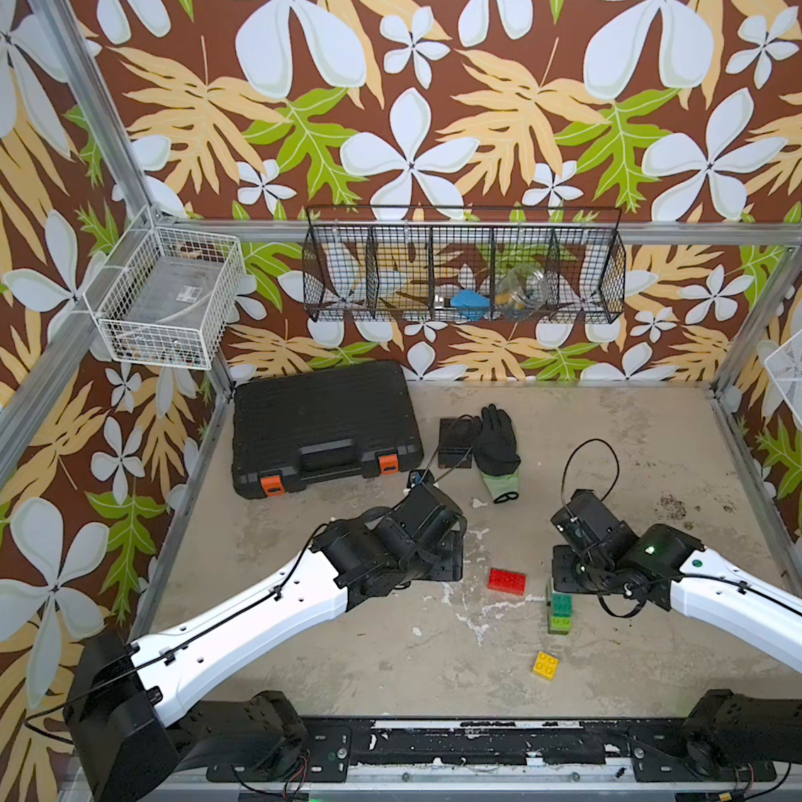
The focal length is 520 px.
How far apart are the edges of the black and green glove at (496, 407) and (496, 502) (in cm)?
23.4
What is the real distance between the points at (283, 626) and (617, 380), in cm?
101.8
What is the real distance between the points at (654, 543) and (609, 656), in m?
0.36
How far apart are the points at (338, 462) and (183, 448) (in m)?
0.35
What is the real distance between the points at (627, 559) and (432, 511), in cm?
22.2
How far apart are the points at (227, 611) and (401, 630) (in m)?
0.47
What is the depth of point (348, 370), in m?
1.22
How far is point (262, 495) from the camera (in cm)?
101.2
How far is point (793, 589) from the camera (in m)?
0.94
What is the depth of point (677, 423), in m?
1.16
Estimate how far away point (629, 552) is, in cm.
58.2
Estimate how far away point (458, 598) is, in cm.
90.7
